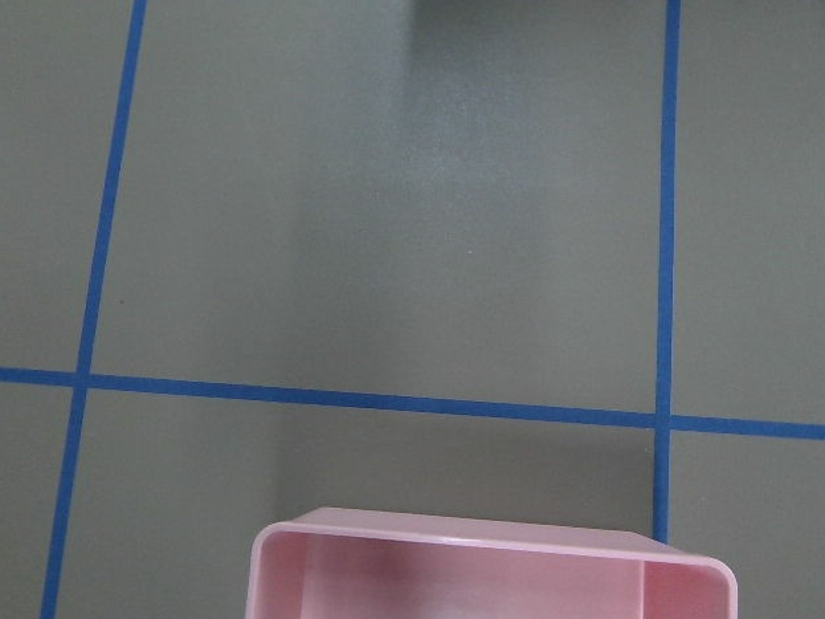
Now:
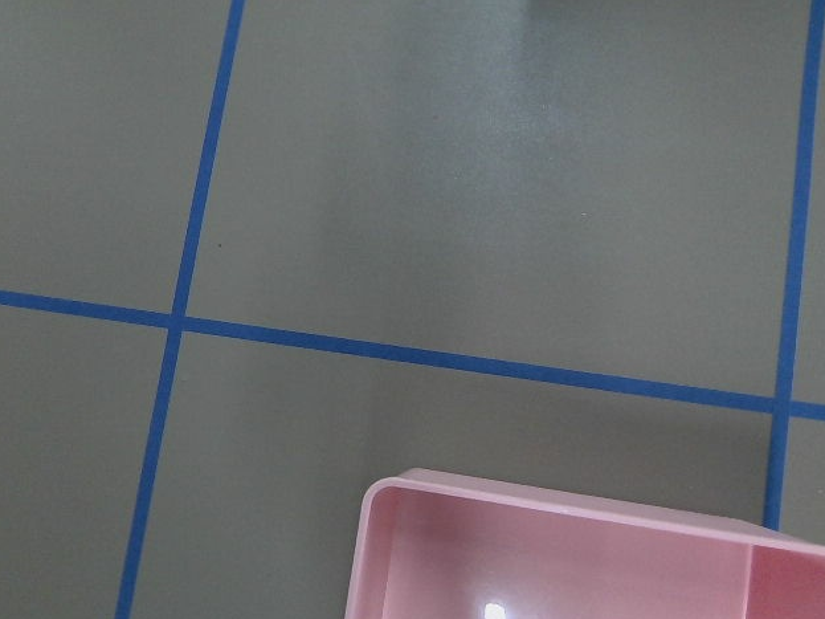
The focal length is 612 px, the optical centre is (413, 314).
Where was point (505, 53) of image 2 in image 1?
[388, 104]
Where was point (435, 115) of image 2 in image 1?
[324, 166]
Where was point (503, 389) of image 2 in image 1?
[404, 423]
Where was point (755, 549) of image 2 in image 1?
[646, 564]
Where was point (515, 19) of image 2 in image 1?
[396, 71]
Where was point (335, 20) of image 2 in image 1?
[225, 79]
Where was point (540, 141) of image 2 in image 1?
[425, 185]
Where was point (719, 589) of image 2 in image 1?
[617, 600]
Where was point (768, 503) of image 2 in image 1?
[657, 514]
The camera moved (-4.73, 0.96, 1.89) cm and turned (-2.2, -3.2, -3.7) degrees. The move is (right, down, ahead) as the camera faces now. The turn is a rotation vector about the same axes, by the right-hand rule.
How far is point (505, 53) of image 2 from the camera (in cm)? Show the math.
Match in image 1: (388, 104)
Lens distortion: small
Corrected for the turn = (388, 104) rotated by (2.2, 3.2, 3.7) degrees = (437, 77)
Parallax in x = 437 - 505 = -68 px
Pixels from centre = 437 - 413 = 24 px
Depth = (focal length × move right - pixels from centre × move ahead) / parallax = (612 × (-4.73) - 24 × 1.89) / (-68) = (-2894.76 - 45.36) / (-68) = -2940.12 / (-68) = 43.2 cm
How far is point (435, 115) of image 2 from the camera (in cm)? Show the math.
Match in image 1: (324, 166)
Lens distortion: small
Corrected for the turn = (324, 166) rotated by (2.2, 3.2, 3.7) degrees = (368, 138)
Parallax in x = 368 - 435 = -67 px
Pixels from centre = 368 - 413 = -45 px
Depth = (focal length × move right - pixels from centre × move ahead) / parallax = (612 × (-4.73) - (-45) × 1.89) / (-67) = (-2894.76 - (-85.05)) / (-67) = -2809.71 / (-67) = 41.9 cm
